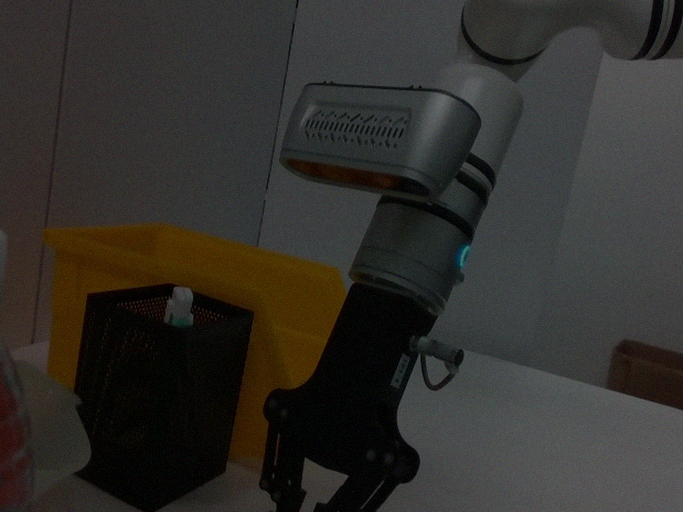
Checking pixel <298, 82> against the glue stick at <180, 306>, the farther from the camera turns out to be pixel <298, 82>.
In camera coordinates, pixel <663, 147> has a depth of 260.1 cm.
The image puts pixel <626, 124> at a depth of 262.6 cm.
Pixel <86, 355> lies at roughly 39.1 cm from the camera.
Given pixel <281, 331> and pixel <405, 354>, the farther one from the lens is pixel <281, 331>.
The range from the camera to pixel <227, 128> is 81.9 cm.
